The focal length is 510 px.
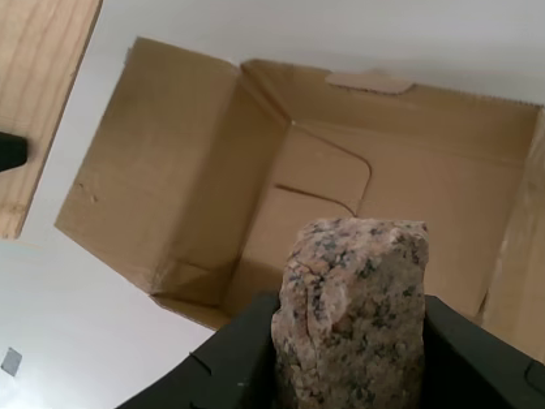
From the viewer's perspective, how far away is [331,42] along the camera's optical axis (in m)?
0.499

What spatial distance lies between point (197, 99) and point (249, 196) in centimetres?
10.6

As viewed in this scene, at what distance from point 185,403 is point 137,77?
0.347 metres

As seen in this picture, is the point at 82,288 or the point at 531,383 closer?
the point at 531,383

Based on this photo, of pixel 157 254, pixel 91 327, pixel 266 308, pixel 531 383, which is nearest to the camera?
pixel 531 383

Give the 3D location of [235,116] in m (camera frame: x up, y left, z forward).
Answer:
(0.071, 0.029, 0.418)

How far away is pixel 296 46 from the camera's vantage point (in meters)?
0.516

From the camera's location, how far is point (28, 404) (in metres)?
0.540

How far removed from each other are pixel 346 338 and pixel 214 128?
1.123ft

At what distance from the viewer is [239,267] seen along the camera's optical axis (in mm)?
471

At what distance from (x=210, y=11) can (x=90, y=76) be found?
174 mm

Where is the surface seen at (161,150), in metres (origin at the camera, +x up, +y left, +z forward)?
(0.040, 0.082, 0.386)

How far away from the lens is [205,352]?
0.077 m

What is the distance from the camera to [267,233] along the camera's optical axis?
0.467 metres

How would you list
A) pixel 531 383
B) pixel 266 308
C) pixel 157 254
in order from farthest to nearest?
pixel 157 254, pixel 266 308, pixel 531 383

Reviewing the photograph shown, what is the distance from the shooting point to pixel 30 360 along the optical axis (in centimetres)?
55.6

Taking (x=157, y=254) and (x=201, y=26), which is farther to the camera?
(x=201, y=26)

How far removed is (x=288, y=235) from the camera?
456mm

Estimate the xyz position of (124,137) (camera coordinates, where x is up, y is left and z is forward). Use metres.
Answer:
(0.048, 0.106, 0.376)

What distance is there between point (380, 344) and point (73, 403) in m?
0.520

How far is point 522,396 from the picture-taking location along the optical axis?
0.061m

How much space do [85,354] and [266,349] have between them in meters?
0.502
